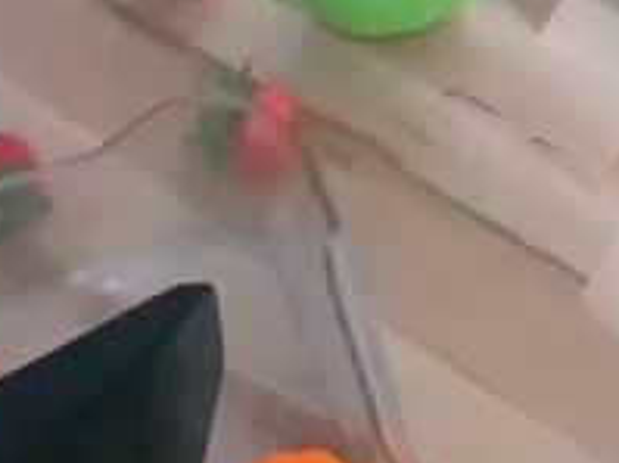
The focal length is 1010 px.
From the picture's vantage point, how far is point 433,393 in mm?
372

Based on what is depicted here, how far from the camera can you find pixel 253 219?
1.284 ft

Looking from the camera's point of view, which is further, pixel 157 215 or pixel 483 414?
pixel 157 215

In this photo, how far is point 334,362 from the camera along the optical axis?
1.235 ft

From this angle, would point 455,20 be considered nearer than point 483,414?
No

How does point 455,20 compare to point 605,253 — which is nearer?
point 605,253

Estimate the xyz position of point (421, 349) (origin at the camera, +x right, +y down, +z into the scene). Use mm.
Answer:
(42, 43, 376)

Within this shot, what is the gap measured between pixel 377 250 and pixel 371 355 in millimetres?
40

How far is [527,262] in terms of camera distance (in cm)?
38.2

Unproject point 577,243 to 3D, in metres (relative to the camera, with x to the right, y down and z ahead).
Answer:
(0.103, 0.005, 0.383)

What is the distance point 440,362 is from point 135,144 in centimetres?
14.1

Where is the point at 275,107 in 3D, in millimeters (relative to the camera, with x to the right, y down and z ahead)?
(-11, -46, 381)

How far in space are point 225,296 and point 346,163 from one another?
6.7 centimetres

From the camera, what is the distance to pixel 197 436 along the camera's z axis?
0.338 ft

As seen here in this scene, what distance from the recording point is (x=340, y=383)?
375mm

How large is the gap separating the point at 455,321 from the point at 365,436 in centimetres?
5.2

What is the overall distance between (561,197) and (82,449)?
0.329m

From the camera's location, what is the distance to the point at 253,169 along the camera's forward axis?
1.300 feet

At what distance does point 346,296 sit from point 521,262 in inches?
2.63

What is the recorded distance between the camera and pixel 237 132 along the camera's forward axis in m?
0.400

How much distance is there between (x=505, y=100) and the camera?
39.8 cm
